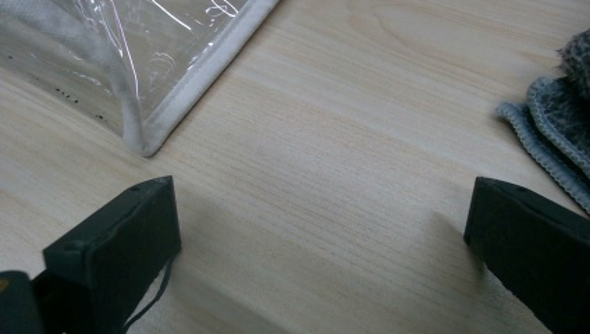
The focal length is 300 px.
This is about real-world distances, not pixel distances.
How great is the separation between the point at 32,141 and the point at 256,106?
0.287 feet

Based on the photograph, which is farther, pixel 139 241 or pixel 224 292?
pixel 224 292

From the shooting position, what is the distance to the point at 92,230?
5.8 cm

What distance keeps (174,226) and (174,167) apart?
1.40 inches

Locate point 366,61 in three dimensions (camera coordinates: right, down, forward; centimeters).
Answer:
(3.2, -4.6, 13.3)

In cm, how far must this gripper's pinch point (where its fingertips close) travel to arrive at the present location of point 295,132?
2.2

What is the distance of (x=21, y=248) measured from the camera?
98 mm

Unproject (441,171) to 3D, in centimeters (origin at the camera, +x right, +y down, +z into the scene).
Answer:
(5.3, 0.2, 10.9)

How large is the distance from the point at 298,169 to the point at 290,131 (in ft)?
0.054

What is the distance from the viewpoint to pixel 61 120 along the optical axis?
4.75 inches

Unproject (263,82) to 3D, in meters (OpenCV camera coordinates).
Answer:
(-0.013, -0.036, 0.128)

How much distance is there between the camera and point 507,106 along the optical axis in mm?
114

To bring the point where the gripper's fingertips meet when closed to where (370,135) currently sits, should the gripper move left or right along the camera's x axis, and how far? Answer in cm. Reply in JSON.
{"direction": "right", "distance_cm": 2.0}

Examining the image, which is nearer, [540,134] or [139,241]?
[139,241]

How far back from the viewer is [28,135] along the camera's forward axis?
117 mm

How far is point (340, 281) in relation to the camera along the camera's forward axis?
3.64 inches

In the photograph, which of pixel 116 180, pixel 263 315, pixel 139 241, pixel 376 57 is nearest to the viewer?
pixel 139 241

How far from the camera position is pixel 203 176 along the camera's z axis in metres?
0.109

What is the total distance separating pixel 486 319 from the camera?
0.087 m

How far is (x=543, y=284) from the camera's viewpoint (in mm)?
63

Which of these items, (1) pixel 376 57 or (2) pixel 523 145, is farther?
(1) pixel 376 57

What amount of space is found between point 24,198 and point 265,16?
123 millimetres

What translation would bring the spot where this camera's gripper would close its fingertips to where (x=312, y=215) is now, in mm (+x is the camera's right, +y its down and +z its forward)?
(-3, 10, -10)

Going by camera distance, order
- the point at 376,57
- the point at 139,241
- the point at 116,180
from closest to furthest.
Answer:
1. the point at 139,241
2. the point at 116,180
3. the point at 376,57

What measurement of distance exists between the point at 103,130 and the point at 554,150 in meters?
0.168

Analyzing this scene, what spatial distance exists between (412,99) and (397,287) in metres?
0.074

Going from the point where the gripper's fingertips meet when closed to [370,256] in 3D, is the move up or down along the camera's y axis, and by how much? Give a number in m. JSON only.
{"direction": "down", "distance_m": 0.022}
